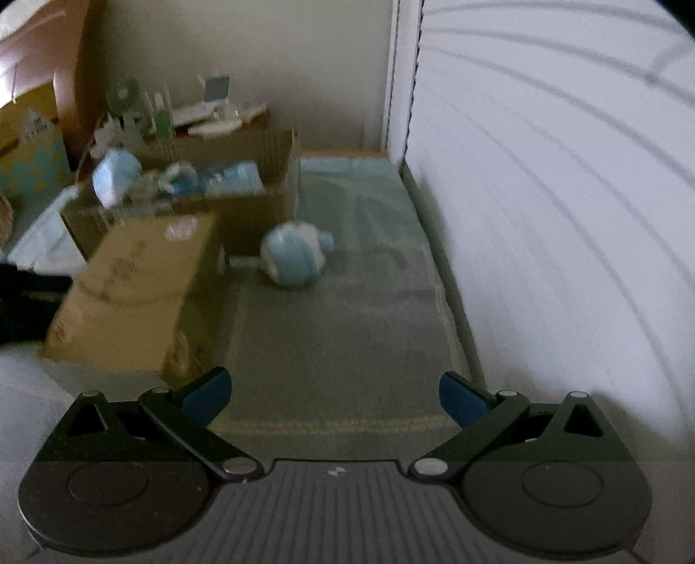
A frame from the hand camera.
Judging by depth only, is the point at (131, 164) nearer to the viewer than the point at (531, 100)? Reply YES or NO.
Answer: NO
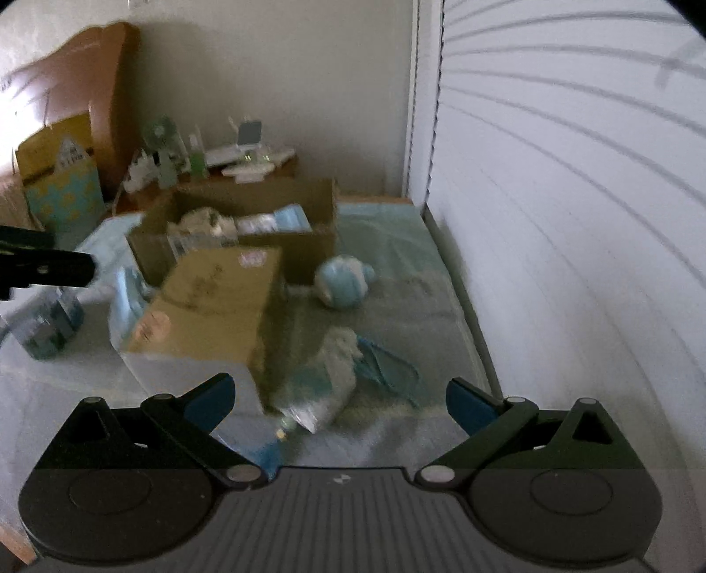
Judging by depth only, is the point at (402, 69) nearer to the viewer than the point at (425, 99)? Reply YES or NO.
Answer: NO
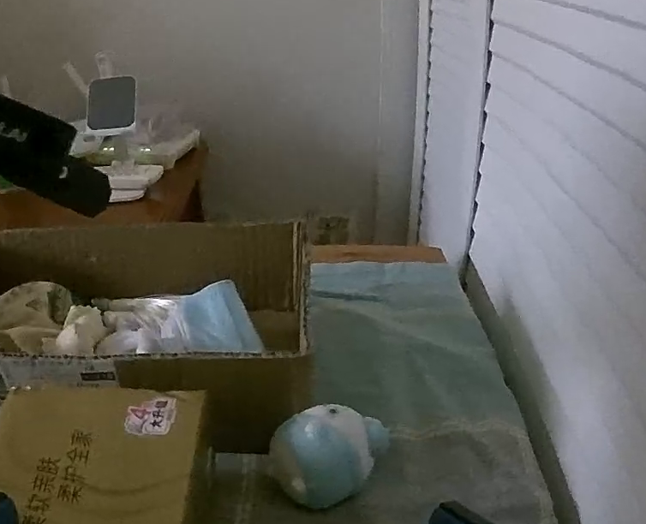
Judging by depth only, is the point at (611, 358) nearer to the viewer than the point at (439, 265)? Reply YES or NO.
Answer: YES
